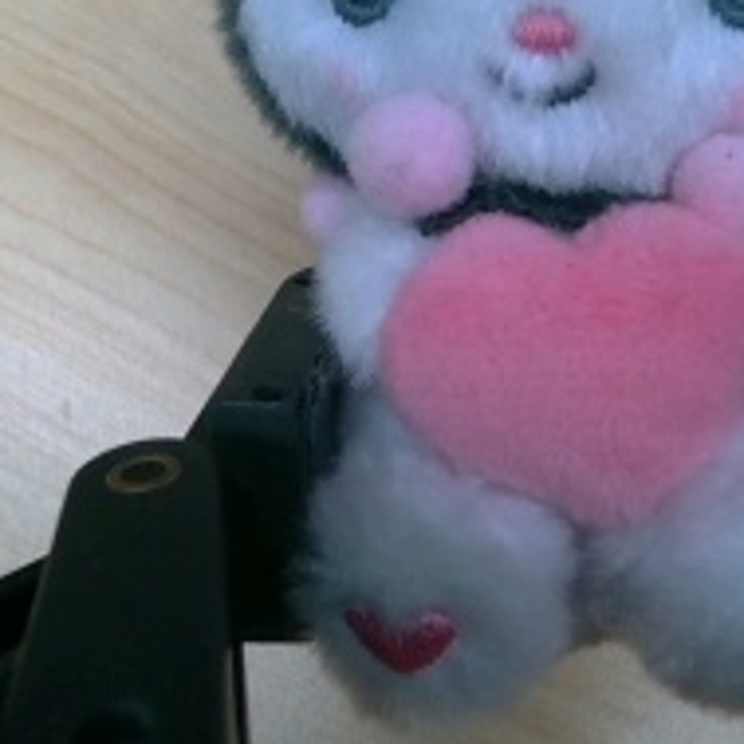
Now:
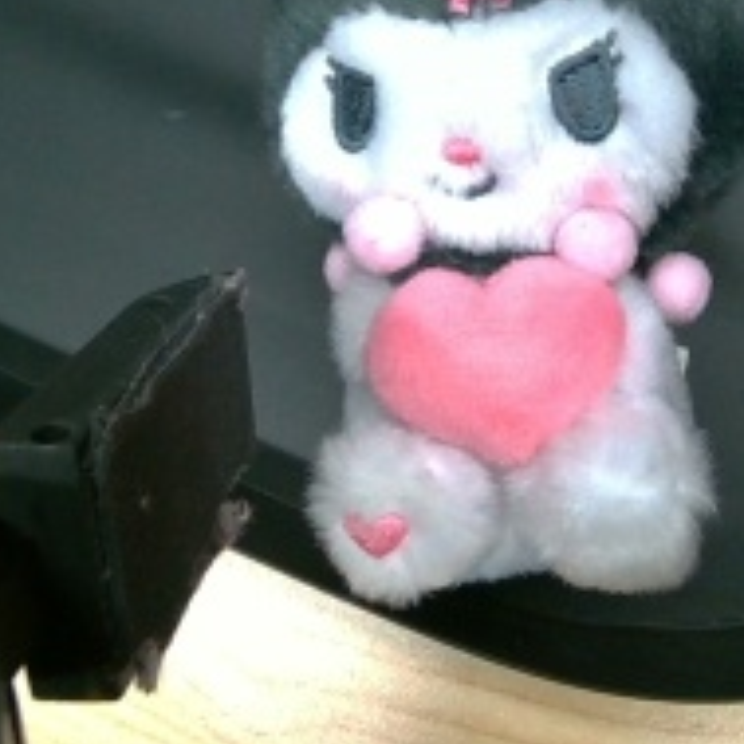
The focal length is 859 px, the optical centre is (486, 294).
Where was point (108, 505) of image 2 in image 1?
on the gripper
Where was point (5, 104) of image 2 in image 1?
out of view
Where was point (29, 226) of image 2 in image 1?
out of view
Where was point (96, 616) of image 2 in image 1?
on the gripper
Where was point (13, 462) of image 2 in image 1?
on the gripper
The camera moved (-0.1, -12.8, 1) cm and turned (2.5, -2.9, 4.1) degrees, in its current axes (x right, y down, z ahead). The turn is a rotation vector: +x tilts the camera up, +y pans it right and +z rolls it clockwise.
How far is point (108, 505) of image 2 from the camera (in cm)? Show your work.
Same point in image 1: it moves with the camera, so can't triangulate
Depth by eye ≈ 6.7 cm
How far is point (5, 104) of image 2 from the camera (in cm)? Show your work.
Same point in image 1: out of view, so can't triangulate
Depth by eye ≈ 15.9 cm
